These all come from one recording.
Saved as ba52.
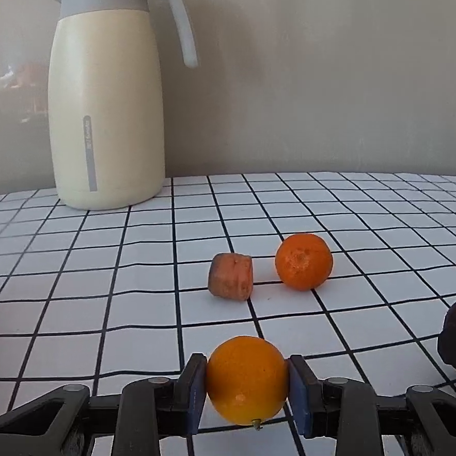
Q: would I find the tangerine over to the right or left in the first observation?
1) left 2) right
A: 2
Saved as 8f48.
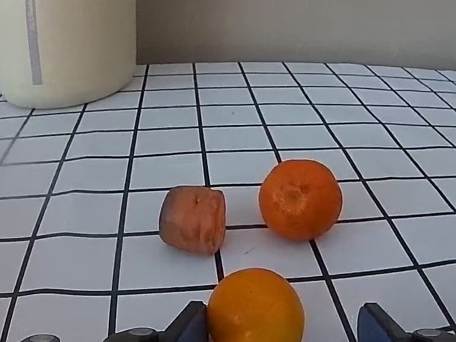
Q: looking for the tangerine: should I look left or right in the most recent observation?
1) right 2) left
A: 1
